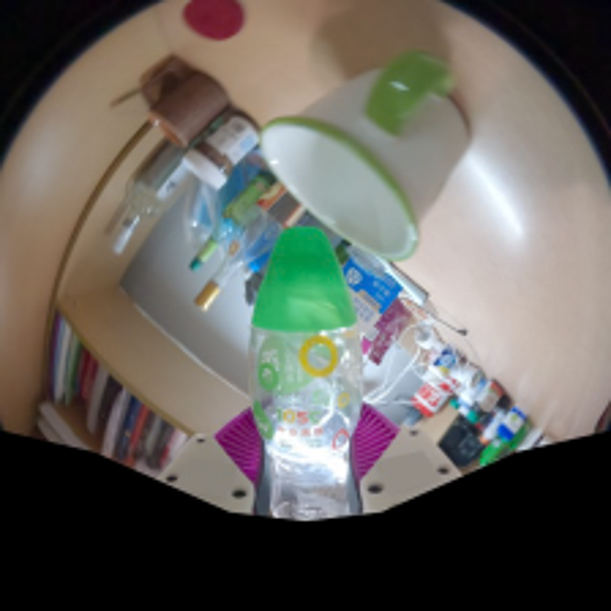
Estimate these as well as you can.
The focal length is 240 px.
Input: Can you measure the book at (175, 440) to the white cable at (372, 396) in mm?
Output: Roughly 635 millimetres.
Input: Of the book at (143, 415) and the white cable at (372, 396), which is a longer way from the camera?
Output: The white cable.
